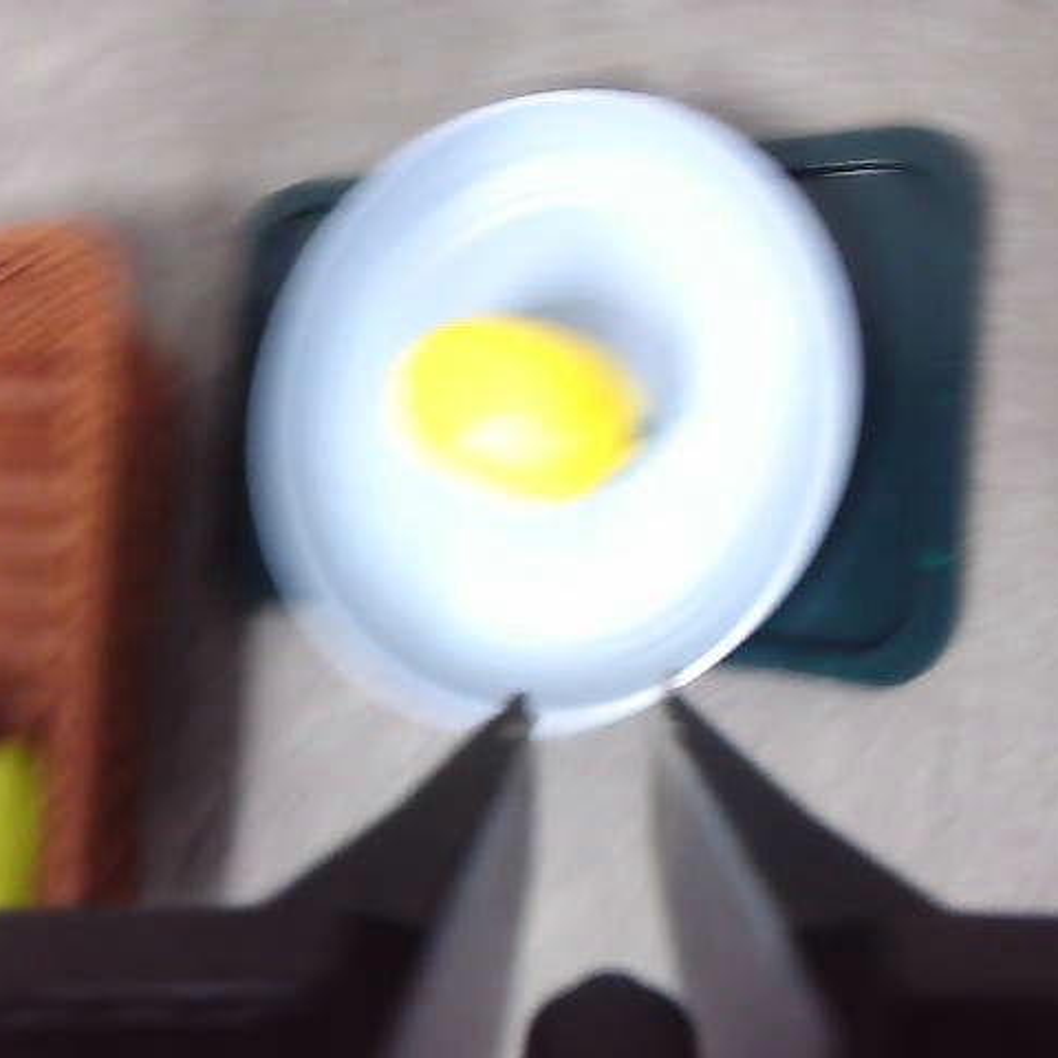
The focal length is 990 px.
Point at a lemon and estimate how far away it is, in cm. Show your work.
Position in the image: (516, 406)
Edges: (402, 360), (633, 452)
Size in the image = sqrt((633 - 402)^2 + (452 - 360)^2) = 249 px
Actual size: about 7.0 cm
Depth = focal length * actual size / size in the image = 990 * 7.0 / 249 = 27.8 cm
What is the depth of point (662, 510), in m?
0.303
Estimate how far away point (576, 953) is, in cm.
30.8
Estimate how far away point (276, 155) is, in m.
0.384
